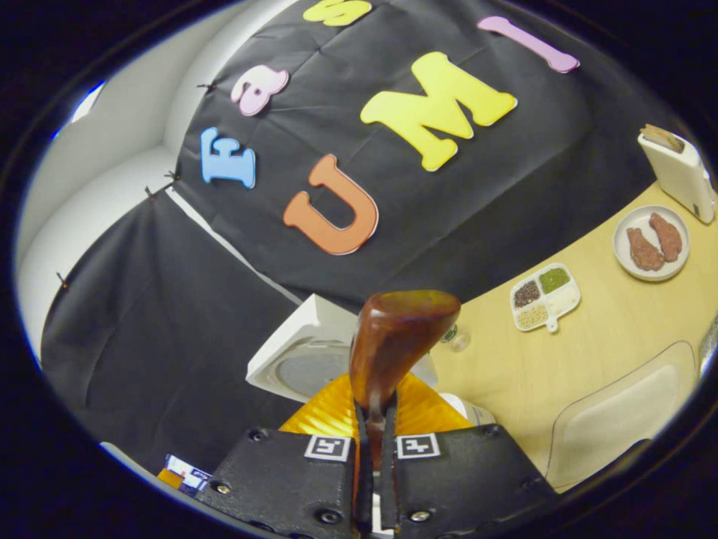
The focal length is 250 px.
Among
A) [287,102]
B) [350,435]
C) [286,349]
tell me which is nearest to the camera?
[350,435]

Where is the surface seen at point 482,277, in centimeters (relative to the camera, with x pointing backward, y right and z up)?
(-66.8, 37.6, -2.6)

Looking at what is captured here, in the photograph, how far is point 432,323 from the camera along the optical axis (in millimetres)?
71

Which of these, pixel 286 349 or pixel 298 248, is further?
pixel 298 248

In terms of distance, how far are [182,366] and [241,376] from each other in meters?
0.304

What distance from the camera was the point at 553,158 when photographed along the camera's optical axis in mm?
391

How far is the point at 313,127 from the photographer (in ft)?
1.993

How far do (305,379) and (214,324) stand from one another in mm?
955

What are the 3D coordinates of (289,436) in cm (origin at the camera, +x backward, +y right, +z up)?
(-6.2, -2.6, -6.6)

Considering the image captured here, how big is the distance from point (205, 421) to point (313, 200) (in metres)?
1.159

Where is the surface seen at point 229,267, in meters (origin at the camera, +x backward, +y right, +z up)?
(-0.876, -0.528, 0.011)

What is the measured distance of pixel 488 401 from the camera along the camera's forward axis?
35.8 cm

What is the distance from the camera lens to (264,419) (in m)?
0.848

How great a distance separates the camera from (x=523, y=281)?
0.506 m

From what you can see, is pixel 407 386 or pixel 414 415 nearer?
pixel 414 415

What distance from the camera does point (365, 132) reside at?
0.580m

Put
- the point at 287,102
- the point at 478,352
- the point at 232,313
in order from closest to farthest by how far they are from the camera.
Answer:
the point at 478,352 < the point at 287,102 < the point at 232,313

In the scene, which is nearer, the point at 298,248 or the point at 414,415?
the point at 414,415

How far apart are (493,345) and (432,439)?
51.5cm

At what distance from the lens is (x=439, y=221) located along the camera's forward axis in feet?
2.089

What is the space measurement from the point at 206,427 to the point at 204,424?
0.061ft

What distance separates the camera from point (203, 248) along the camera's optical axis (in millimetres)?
856
